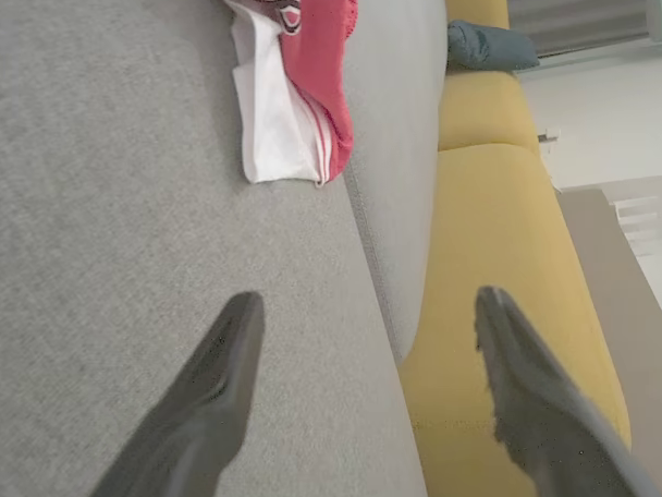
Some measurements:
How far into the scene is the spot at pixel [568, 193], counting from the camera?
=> Approximately 193.5 cm.
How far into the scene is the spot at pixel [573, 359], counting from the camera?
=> Approximately 84.6 cm.
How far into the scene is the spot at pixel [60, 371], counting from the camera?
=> Approximately 15.4 cm.
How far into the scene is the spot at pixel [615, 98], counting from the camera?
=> Approximately 258.3 cm.
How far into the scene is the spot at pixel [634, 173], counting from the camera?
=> Approximately 193.0 cm.
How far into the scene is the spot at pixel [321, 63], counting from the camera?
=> Approximately 30.4 cm.
